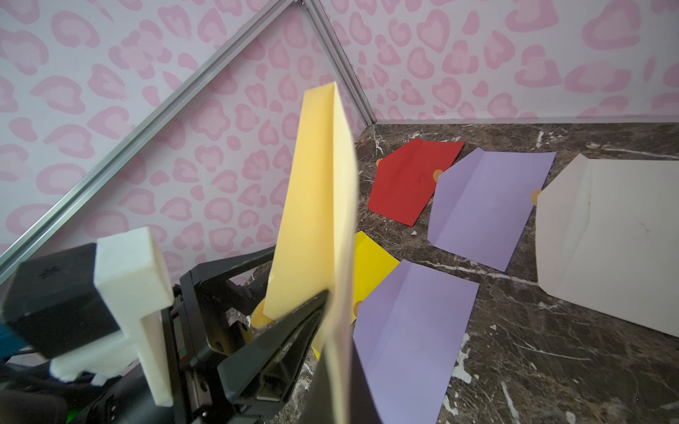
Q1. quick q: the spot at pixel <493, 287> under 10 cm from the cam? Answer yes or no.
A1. no

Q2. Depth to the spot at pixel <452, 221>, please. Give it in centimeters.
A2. approx. 43.2 cm

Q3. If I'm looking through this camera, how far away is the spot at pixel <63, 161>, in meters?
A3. approx. 0.452 m

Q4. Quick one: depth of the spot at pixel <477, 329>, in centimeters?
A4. approx. 32.2 cm

